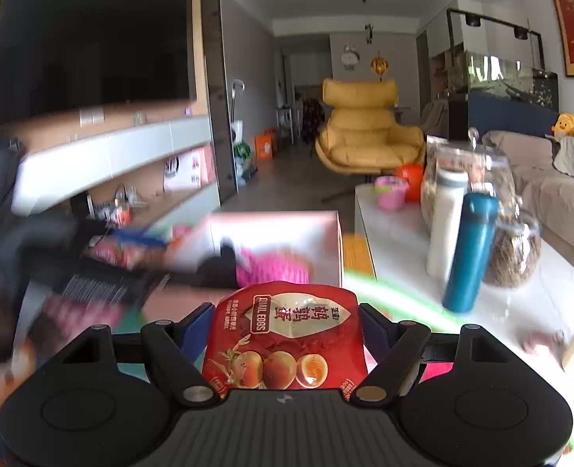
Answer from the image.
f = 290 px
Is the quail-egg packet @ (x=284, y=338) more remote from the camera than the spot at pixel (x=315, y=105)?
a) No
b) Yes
a
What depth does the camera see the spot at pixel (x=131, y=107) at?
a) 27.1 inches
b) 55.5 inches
b
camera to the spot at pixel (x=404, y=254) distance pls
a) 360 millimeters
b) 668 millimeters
b
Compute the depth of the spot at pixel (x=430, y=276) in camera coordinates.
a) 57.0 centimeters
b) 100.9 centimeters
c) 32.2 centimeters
a
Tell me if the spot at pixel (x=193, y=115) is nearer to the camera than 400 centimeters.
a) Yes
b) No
a
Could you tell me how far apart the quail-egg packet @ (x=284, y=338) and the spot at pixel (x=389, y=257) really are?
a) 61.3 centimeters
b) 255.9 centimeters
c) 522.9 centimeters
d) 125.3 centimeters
a
